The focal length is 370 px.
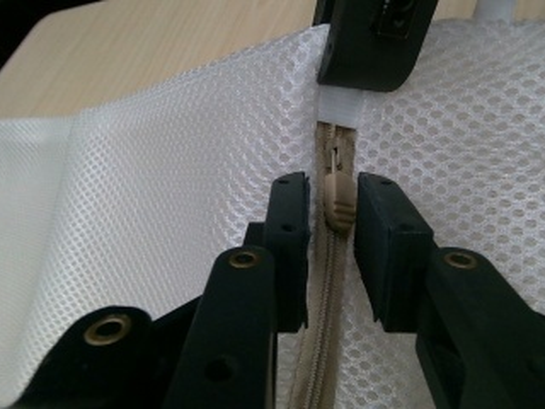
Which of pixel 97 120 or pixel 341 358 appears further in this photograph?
pixel 97 120

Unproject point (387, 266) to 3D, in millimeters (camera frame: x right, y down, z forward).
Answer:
(23, 13, 73)

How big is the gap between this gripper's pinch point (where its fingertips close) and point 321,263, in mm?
22

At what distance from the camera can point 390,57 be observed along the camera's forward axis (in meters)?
0.113

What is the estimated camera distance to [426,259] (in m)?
0.071

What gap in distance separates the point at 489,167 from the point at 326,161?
0.190 feet

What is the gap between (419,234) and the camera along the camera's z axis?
0.070 metres

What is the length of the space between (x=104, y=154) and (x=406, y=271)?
0.199 m

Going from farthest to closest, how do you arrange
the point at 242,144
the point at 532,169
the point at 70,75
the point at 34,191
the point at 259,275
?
the point at 70,75 → the point at 34,191 → the point at 242,144 → the point at 532,169 → the point at 259,275

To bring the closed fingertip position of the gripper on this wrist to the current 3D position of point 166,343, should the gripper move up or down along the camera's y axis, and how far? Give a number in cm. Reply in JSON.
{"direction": "down", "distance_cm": 2.2}

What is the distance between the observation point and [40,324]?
0.707 ft

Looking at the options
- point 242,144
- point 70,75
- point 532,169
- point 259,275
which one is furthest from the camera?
point 70,75

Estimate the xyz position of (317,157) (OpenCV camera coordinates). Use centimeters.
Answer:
(1.6, -1.6, 13.0)

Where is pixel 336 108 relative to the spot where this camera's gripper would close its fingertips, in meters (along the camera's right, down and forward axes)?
(0.003, -0.037, 0.023)

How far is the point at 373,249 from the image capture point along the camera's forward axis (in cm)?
8.4

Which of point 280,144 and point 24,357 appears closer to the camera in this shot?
point 280,144

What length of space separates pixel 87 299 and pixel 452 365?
0.194 meters

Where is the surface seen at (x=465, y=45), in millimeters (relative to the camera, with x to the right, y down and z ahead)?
(70, -57, 126)

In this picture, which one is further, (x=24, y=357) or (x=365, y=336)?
(x=24, y=357)

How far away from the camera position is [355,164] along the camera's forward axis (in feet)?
0.414

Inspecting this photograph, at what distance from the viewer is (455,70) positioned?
12.7 centimetres

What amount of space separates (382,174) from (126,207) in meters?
0.144

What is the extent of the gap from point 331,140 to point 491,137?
56 millimetres

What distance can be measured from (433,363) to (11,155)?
38.4cm

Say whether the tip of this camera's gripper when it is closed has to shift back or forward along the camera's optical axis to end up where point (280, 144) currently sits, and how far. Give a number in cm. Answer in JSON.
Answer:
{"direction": "forward", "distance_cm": 2.9}

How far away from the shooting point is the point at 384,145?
0.415ft

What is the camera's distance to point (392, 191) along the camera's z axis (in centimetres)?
9.1
